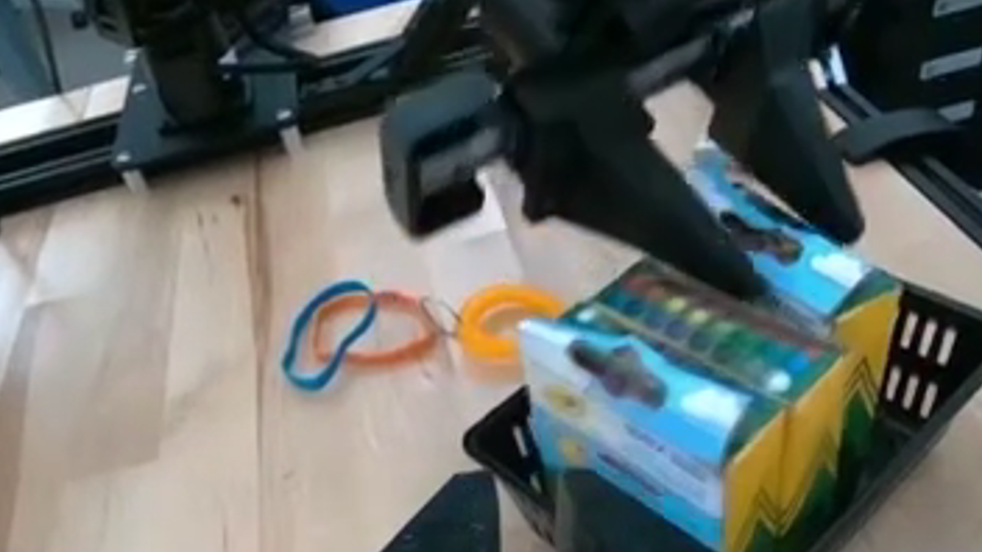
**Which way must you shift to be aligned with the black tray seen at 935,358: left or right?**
Right.

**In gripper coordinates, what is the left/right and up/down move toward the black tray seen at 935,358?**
Right 0.159 m, down 0.051 m.

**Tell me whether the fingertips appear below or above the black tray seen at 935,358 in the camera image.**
Below.

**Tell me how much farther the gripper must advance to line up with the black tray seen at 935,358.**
Around 0.199 m.

